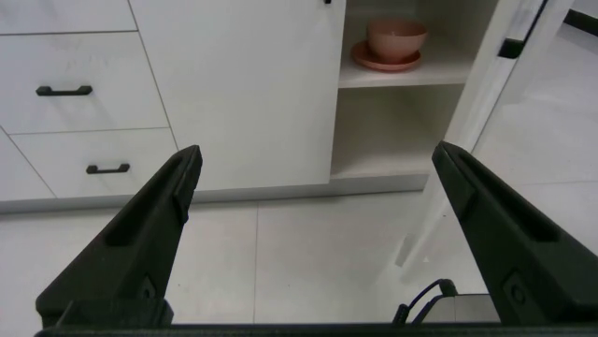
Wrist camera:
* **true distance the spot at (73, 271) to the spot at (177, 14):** 60.3 centimeters
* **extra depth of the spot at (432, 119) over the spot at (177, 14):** 42.7 centimeters
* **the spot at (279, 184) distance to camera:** 85.8 centimeters
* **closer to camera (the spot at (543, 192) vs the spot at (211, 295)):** The spot at (211, 295)
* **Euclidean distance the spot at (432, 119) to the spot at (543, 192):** 46.0 centimeters
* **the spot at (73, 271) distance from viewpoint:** 7.0 centimeters
